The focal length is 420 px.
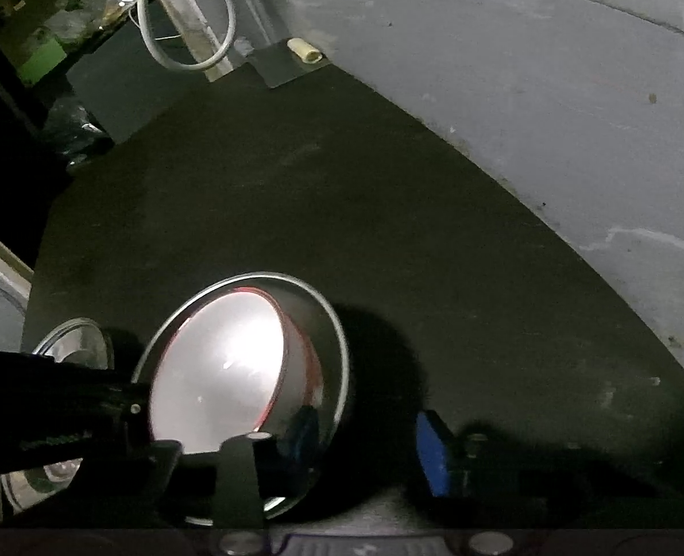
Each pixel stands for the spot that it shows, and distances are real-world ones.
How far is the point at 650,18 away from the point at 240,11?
0.79m

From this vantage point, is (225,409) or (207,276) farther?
(207,276)

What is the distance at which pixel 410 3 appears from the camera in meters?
0.24

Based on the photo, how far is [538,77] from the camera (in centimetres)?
17.9

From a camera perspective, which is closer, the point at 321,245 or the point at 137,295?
the point at 321,245

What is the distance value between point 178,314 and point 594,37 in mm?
233

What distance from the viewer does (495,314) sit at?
215mm

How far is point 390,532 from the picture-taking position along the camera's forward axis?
0.545 ft

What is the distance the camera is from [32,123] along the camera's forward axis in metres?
1.41

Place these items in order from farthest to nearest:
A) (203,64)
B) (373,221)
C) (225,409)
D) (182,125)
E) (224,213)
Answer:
(203,64) > (182,125) > (224,213) > (373,221) > (225,409)

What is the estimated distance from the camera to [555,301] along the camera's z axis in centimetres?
20.6

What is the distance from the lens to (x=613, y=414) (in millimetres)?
160

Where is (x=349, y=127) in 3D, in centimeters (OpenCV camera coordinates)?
(0.5, -13.7, 37.4)

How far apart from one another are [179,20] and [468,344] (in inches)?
34.55

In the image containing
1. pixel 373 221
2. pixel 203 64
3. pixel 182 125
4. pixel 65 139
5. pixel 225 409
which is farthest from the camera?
pixel 65 139

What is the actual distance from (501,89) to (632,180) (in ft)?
0.32

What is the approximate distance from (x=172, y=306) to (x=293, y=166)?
15.7 cm

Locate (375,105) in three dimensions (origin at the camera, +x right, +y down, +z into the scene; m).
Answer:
(0.030, -0.165, 0.384)

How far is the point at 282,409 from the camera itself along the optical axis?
0.461 feet

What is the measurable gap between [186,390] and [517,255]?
0.19 meters

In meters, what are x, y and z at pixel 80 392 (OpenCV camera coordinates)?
(-0.121, 0.049, 0.164)

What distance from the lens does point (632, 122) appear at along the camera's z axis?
136 mm

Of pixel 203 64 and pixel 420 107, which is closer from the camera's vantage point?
pixel 420 107
